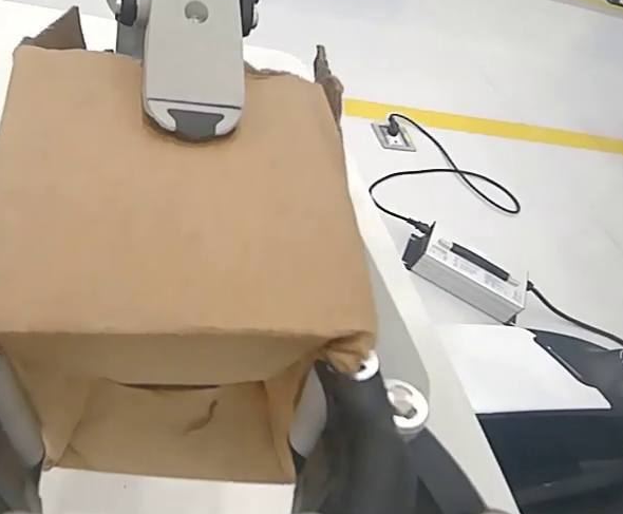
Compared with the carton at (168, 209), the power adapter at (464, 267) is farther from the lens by 1225 mm.
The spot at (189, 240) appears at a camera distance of 93 mm.
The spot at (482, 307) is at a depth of 1339 mm.
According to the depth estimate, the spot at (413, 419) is 93 mm from the camera.
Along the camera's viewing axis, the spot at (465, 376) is 707 mm out.
